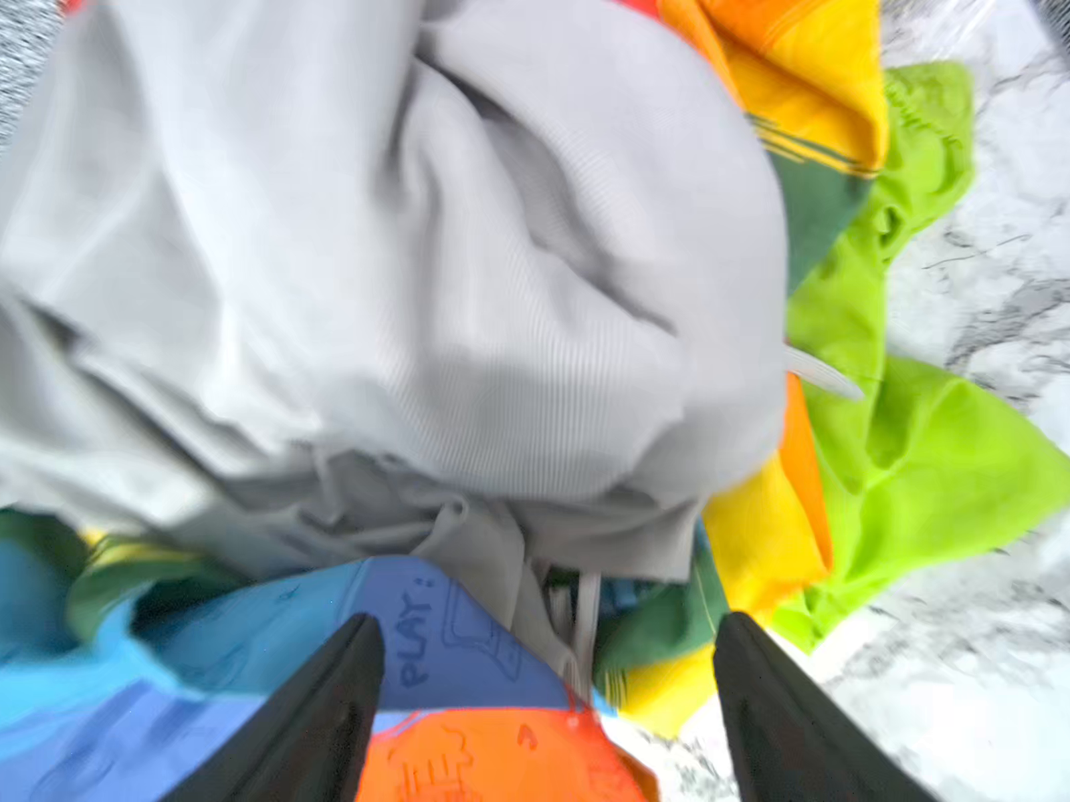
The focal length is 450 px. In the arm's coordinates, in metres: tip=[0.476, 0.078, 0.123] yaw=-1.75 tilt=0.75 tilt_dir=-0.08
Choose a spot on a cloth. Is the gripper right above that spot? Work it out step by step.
Cloth: at (945, 474)
Spot straight below the gripper: (561, 598)
Gap right in the picture ≈ 0.145 m
Gap up in the picture ≈ 0.036 m
Picture right, in the arm's axes = (cos(yaw), sin(yaw)) = (cos(-1.75), sin(-1.75)) = (-0.178, -0.984)
Picture up, in the arm's axes = (-sin(yaw), cos(yaw)) = (0.984, -0.178)
Move = gap right × picture right + gap up × picture up = 0.145 × (-0.178, -0.984) + 0.036 × (0.984, -0.178) = (0.010, -0.149) m
New position = tip + move = (0.476, 0.078) + (0.010, -0.149) = (0.486, -0.071) m
Length of the move = √(0.010² + (-0.149)²) = 0.149 m
Lined up (within 0.02 m)? 0.149 ≥ 0.02, so no
